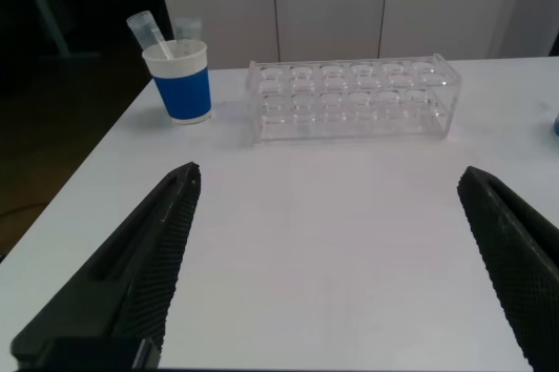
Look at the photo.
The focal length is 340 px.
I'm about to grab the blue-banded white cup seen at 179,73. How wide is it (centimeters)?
About 6.2 centimeters across.

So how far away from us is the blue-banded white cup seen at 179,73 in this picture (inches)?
16.0 inches or so.

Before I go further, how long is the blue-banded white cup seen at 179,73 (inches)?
Looks like 4.2 inches.

